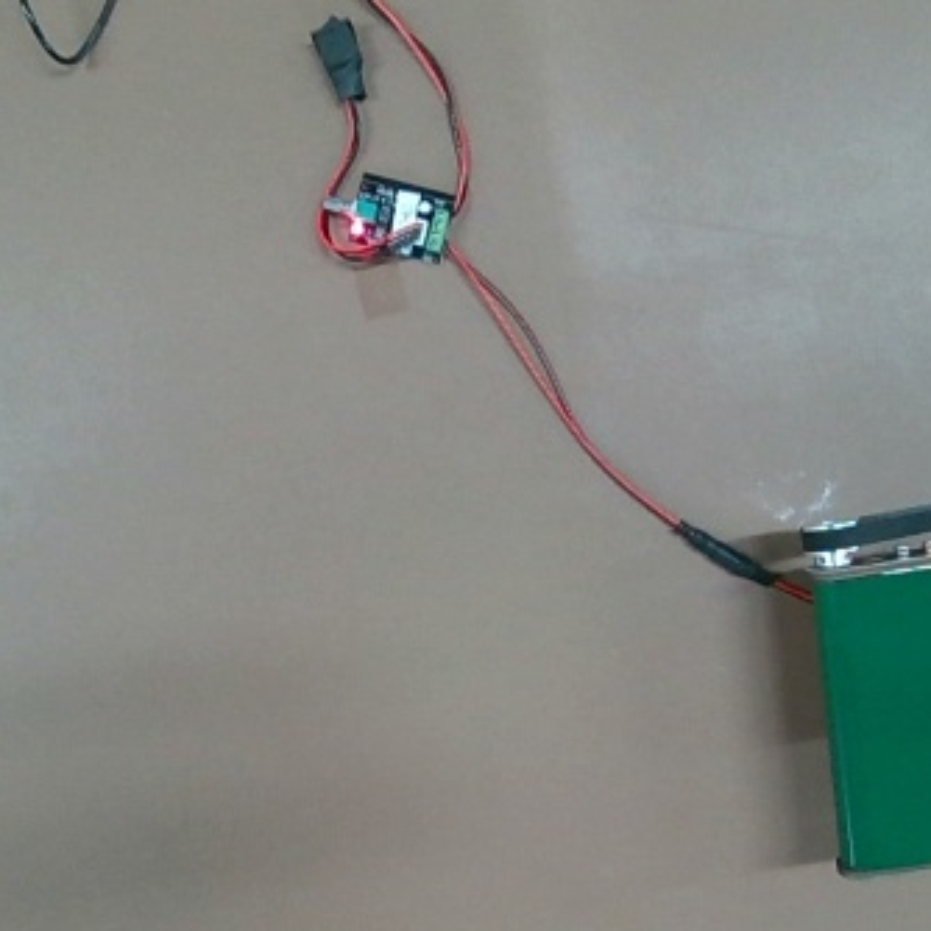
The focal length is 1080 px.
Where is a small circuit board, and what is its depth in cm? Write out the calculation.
Position in the image: (386, 210)
Edge pixels: (347, 205), (447, 230)
Span in pixels = sqrt((447 - 347)^2 + (230 - 205)^2) = 103 px
Physical span: about 5.2 cm
Distance from the camera = focal length * physical span / span in pixels = 1080 * 5.2 / 103 = 54.5 cm
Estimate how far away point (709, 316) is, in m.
0.564
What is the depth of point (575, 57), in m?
0.545
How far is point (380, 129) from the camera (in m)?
0.552
